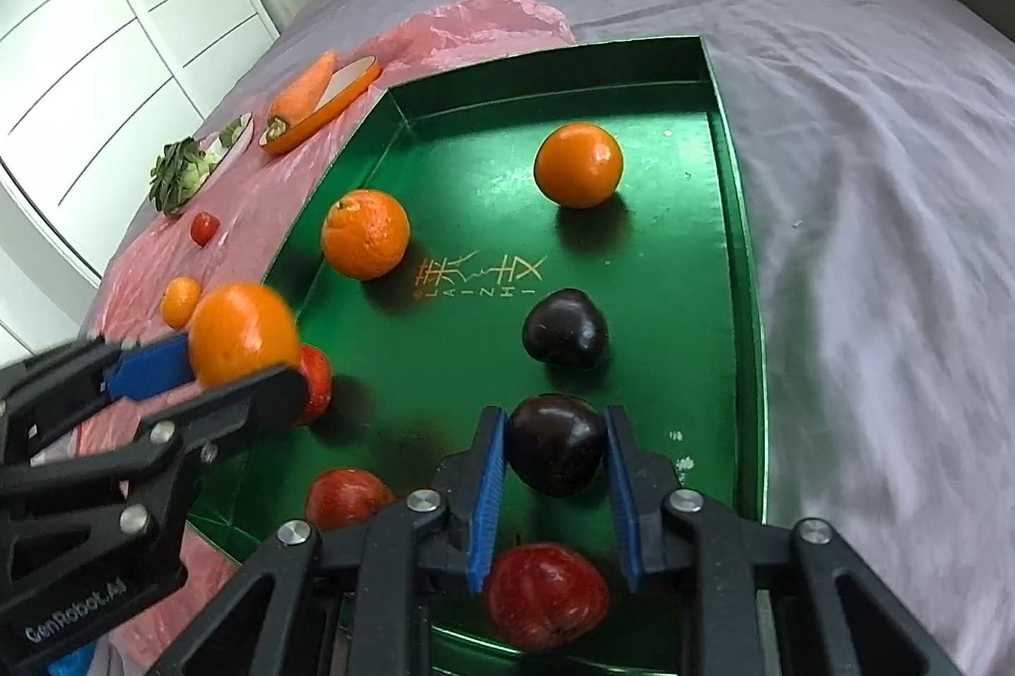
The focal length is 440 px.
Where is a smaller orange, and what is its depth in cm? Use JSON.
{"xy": [579, 164], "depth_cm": 17.0}
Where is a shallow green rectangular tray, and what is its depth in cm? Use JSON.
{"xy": [422, 346], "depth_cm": 17.6}
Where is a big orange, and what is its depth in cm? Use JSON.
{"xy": [241, 327], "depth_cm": 10.0}
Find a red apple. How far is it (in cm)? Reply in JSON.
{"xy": [543, 595], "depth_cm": 8.9}
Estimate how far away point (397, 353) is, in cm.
17.7
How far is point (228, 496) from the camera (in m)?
0.152
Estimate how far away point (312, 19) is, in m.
0.982
